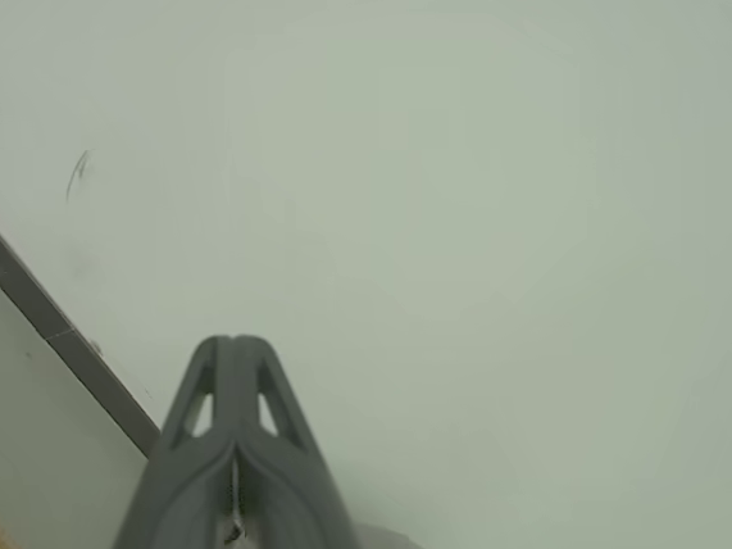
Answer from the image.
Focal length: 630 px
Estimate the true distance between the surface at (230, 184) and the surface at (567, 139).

The distance is about 29.1 centimeters.

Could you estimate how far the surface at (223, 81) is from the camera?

Somewhere near 51.5 centimeters.

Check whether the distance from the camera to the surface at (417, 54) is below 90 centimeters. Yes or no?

Yes

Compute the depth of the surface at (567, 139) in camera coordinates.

I'd say 55.2 centimeters.

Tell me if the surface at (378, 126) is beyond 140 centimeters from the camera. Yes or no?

No

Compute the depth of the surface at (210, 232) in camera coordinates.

60.7 centimeters, roughly.

